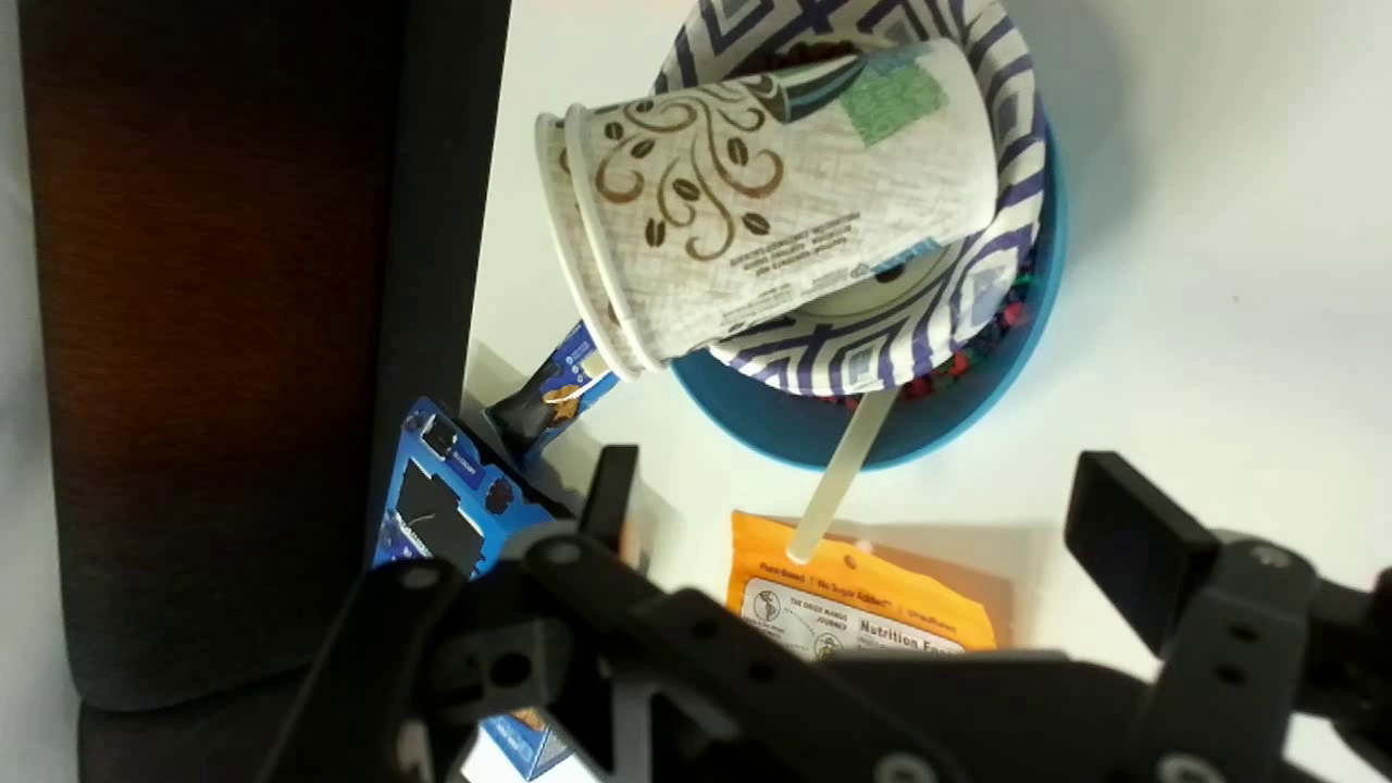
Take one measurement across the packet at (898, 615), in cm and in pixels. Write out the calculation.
Actual size ≈ 14.0 cm
Endpoints: (731, 574), (1000, 641)
Apparent size = sqrt((1000 - 731)^2 + (641 - 574)^2) = 277 px
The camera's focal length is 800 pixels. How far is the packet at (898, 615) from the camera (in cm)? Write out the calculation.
Distance = focal length * actual size / apparent size = 800 * 14.0 / 277 = 40.4 cm
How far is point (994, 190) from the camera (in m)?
0.24
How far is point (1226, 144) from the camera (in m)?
0.28
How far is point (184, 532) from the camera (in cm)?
102.2
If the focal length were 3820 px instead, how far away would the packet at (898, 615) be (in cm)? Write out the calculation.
Distance = focal length * actual size / apparent size = 3820 * 14.0 / 277 = 193.1 cm
